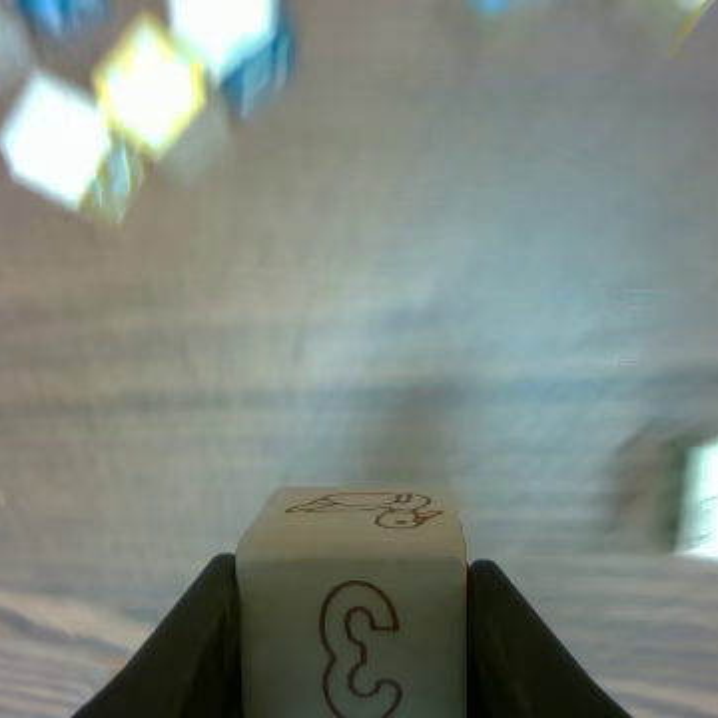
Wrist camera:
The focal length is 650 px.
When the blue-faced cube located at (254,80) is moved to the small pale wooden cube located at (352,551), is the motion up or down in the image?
Down.

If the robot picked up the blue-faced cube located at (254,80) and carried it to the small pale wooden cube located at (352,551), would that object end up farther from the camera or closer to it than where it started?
Closer.

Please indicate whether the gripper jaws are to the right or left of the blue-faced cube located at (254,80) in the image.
Right.

